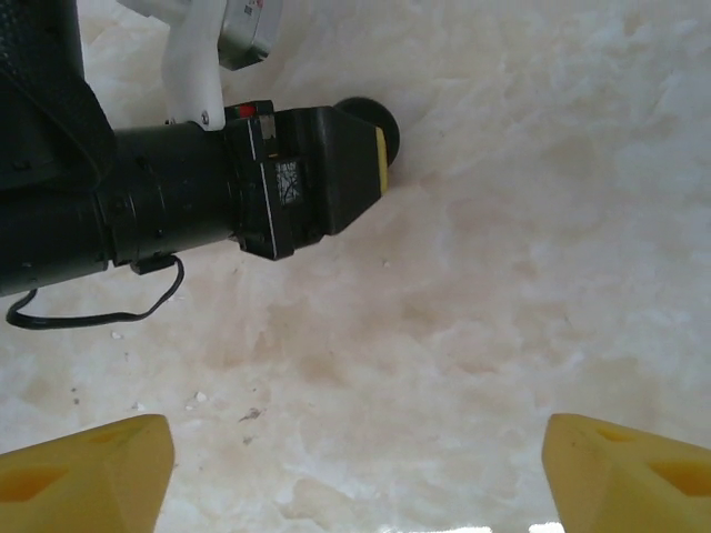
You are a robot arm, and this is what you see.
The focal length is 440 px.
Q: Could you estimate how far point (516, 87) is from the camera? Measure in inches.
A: 10.5 inches from the camera.
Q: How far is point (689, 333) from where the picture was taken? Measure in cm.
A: Its depth is about 22.6 centimetres.
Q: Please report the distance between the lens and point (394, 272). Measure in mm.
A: Point (394, 272) sits about 269 millimetres away.
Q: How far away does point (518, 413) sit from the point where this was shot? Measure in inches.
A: 9.5 inches.
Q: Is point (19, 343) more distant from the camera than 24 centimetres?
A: yes
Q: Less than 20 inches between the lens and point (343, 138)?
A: yes
